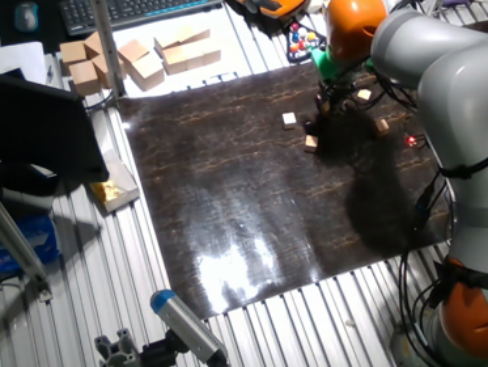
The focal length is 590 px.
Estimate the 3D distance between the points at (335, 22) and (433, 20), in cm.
23.3
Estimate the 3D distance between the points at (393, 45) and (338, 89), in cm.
39.6
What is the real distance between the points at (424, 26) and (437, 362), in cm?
63.6
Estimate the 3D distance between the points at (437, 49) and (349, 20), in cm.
23.2
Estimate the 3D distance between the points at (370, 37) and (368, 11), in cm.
5.6
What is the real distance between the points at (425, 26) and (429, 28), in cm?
0.8
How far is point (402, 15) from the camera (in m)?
1.074
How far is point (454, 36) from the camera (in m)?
1.006
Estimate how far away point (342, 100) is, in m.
1.481
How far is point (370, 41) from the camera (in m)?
1.221
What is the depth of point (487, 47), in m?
0.920
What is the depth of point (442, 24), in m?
1.032
